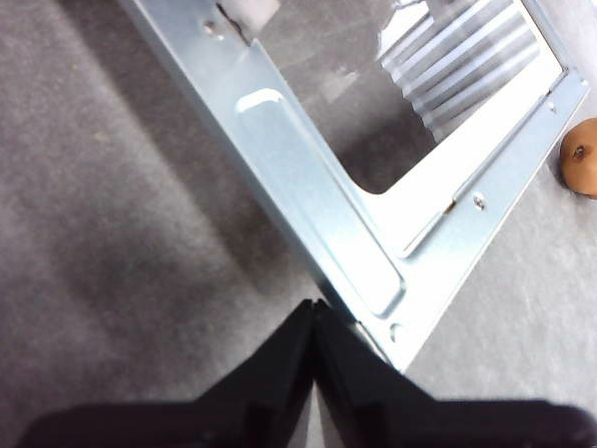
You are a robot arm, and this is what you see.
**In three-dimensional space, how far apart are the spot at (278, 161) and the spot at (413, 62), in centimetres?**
19

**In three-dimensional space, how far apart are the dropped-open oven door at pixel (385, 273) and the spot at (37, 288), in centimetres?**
10

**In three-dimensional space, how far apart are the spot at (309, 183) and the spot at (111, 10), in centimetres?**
10

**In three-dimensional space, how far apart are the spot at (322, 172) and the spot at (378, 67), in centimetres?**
14

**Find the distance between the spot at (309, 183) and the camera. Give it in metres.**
0.13

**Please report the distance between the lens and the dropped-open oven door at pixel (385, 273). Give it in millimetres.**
134

